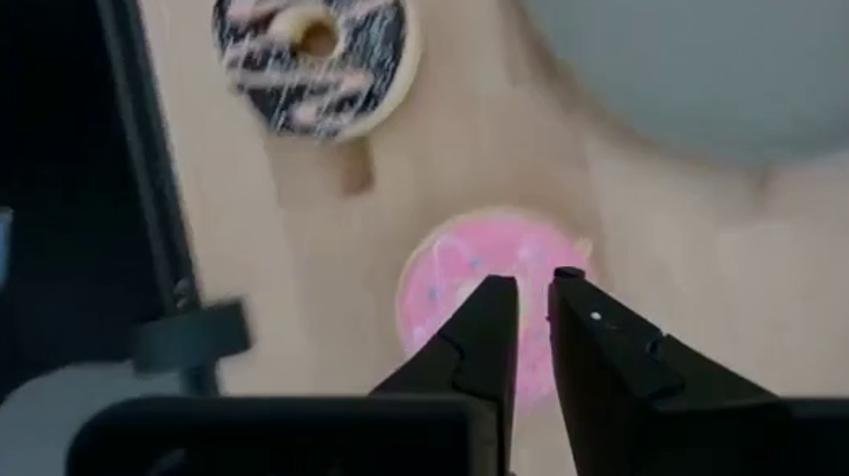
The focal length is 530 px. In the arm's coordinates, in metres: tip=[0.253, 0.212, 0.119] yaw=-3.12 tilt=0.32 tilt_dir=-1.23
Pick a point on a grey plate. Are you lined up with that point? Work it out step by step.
Grey plate: at (765, 26)
Spot straight below the gripper: (535, 229)
Error right in the image ~ 0.093 m
Error up in the image ~ 0.082 m
Image right, in the arm's axes = (cos(yaw), sin(yaw)) = (cos(-3.12), sin(-3.12)) = (-1.000, -0.022)
Image up, in the arm's axes = (-sin(yaw), cos(yaw)) = (0.022, -1.000)
Move = error right * image right + error up * image up = 0.093 * (-1.000, -0.022) + 0.082 * (0.022, -1.000) = (-0.091, -0.084) m
Target = tip + move = (0.253, 0.212) + (-0.091, -0.084) = (0.162, 0.128) m
Length of the move = sqrt((-0.091)**2 + (-0.084)**2) = 0.124 m
Lined up (within 0.02 m)? 0.124 >= 0.02, so no
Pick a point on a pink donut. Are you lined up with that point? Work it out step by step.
Pink donut: at (501, 242)
Spot straight below the gripper: (535, 229)
Error right in the image ~ -0.013 m
Error up in the image ~ -0.006 m
Image right, in the arm's axes = (cos(yaw), sin(yaw)) = (cos(-3.12), sin(-3.12)) = (-1.000, -0.022)
Image up, in the arm's axes = (-sin(yaw), cos(yaw)) = (0.022, -1.000)
Move = error right * image right + error up * image up = -0.013 * (-1.000, -0.022) + (-0.006) * (0.022, -1.000) = (0.013, 0.006) m
Target = tip + move = (0.253, 0.212) + (0.013, 0.006) = (0.266, 0.218) m
Length of the move = sqrt(0.013**2 + 0.006**2) = 0.014 m
Lined up (within 0.02 m)? 0.014 < 0.02, so yes
